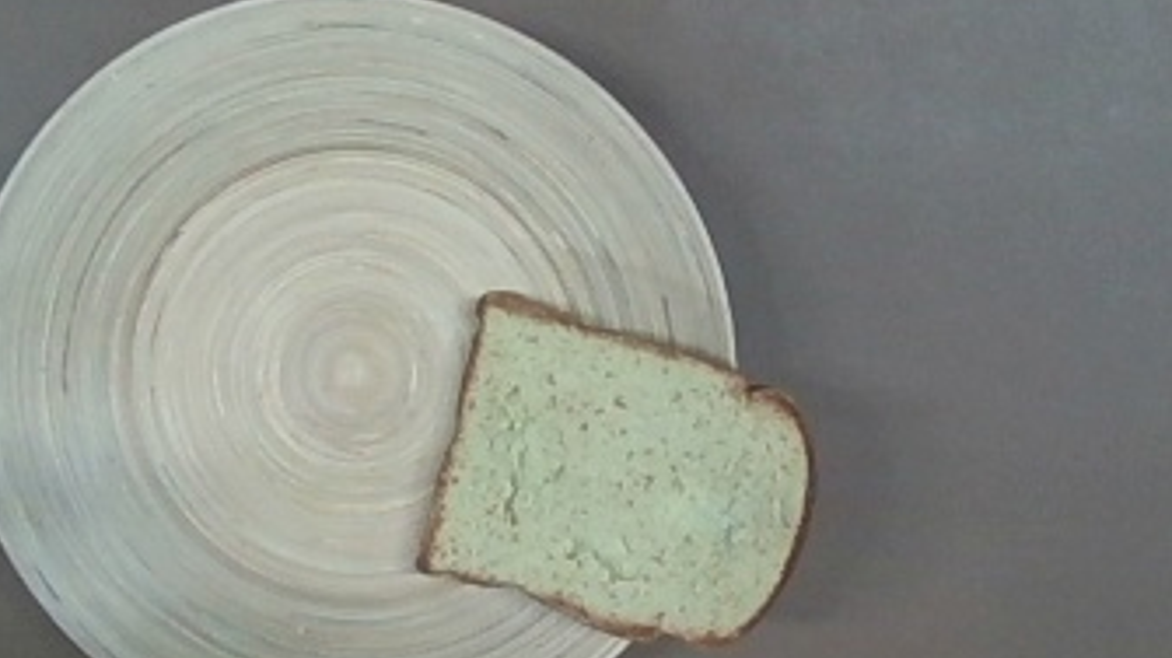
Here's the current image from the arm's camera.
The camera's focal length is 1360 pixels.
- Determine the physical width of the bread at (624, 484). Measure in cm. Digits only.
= 14.0
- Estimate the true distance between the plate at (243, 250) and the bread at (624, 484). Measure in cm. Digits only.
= 18.2
